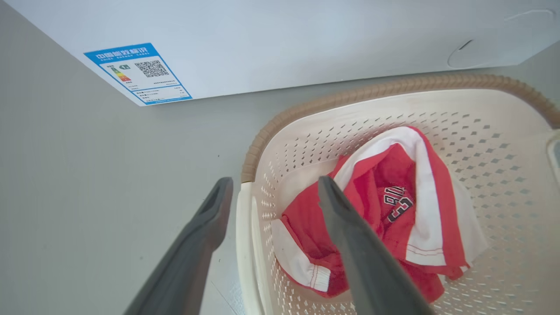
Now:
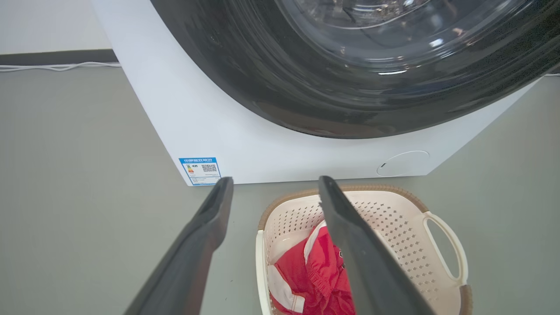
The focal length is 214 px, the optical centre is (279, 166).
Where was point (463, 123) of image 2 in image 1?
out of view
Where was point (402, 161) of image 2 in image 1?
[506, 34]
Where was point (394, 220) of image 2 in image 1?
[479, 141]
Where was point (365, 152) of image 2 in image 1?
[450, 11]
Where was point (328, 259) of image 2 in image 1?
[368, 209]
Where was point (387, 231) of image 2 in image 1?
[457, 157]
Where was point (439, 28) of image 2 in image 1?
out of view
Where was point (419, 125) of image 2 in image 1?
out of view
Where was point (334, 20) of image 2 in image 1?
out of view
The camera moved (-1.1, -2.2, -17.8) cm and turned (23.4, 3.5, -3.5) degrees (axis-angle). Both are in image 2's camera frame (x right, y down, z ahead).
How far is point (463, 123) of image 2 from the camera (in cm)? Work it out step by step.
Same point in image 1: out of view, so can't triangulate
Estimated depth ≈ 37.0 cm
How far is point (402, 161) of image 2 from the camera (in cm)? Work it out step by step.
Same point in image 1: (506, 34)
Lens distortion: too large to triangulate
Estimated depth ≈ 47.2 cm
